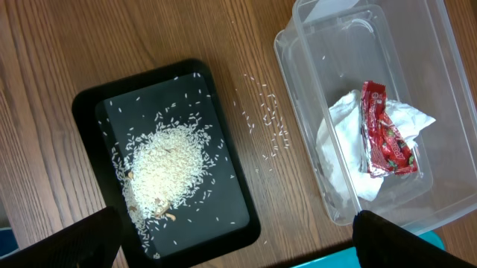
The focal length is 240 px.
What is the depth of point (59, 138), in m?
0.345
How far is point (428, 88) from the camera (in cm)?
34.7
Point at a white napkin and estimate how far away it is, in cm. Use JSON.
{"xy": [408, 117], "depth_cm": 34.4}
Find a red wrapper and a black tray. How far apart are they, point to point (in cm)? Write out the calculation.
Red wrapper: pixel (388, 157), depth ≈ 33.2 cm
Black tray: pixel (207, 237), depth ≈ 36.9 cm
Gap in the image plane ≈ 28.4 cm
Depth gap = 36.9 - 33.2 = 3.7 cm
Distance = √(gap in the image plane² + depth gap²) = √(28.4² + 3.7²) = 28.6 cm
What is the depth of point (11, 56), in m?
0.336
